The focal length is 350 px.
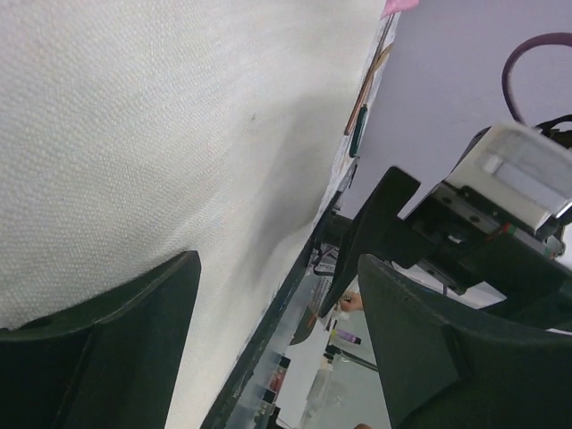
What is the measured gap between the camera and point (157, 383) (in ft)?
0.346

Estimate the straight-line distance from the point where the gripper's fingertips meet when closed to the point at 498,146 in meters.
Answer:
0.128

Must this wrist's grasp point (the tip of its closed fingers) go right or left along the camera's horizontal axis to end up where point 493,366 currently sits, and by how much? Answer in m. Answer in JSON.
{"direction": "right", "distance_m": 0.036}

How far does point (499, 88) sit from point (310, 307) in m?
0.879

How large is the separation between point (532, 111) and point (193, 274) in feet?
2.609

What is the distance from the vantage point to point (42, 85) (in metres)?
0.065

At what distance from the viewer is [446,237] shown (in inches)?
9.96

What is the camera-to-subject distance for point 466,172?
212 mm

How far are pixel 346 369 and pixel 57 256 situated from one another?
9.690 feet

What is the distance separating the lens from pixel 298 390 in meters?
2.499

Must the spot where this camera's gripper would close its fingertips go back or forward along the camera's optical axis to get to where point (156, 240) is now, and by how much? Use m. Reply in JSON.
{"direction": "back", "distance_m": 0.027}

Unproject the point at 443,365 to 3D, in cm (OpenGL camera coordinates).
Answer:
(3.4, -3.1, -7.2)

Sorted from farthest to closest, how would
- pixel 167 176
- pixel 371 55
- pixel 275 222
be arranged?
1. pixel 371 55
2. pixel 275 222
3. pixel 167 176

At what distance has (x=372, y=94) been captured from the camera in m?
0.672

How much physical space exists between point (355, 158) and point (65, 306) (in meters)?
0.770

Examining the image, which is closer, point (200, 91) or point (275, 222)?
point (200, 91)

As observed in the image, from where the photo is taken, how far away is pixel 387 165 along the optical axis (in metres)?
0.857

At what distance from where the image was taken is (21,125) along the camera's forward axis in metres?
0.064

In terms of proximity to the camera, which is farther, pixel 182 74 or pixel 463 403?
pixel 182 74

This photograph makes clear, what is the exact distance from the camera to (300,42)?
0.187 metres

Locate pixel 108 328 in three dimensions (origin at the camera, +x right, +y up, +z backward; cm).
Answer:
(-3.7, -2.4, -7.5)

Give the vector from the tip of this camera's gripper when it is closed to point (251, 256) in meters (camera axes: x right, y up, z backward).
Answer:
(-0.018, -0.010, -0.104)

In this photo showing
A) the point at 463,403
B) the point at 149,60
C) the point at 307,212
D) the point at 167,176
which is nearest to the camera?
the point at 463,403

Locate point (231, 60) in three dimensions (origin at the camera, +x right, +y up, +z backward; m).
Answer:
(-0.017, 0.057, -0.127)

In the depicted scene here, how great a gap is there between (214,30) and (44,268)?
8.4 centimetres

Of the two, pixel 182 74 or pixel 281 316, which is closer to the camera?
pixel 182 74
